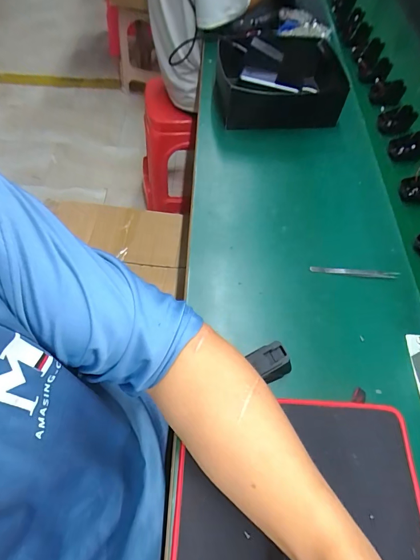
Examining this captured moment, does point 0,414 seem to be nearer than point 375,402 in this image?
Yes

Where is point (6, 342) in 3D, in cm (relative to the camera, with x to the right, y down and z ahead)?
(-12.6, 3.9, 21.2)

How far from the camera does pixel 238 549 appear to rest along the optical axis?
347 mm

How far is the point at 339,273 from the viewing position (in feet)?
1.697

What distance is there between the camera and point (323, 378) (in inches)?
17.32

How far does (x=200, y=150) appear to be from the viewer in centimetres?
63.3

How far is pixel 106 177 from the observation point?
153.6cm

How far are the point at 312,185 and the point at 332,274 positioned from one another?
18.4 centimetres

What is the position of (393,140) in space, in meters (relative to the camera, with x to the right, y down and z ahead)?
(0.346, -0.263, 0.641)

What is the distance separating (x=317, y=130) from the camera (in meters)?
0.692

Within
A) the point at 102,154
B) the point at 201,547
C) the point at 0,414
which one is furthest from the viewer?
the point at 102,154

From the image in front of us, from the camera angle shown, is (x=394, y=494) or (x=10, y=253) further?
(x=394, y=494)

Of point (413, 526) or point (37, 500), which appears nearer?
point (37, 500)

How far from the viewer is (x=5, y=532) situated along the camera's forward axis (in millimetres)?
215

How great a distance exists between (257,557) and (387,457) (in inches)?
7.15

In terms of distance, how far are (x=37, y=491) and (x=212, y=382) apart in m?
0.148

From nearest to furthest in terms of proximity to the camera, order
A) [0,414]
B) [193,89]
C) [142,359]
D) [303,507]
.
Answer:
[0,414]
[303,507]
[142,359]
[193,89]

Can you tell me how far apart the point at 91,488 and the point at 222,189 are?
1.533 feet

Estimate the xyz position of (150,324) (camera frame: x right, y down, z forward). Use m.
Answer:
(-0.052, 0.039, 0.297)

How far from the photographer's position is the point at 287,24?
30.70 inches

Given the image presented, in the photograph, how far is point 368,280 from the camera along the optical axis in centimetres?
50.9

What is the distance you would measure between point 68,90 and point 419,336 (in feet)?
6.305

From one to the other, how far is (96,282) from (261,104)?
1.734 feet
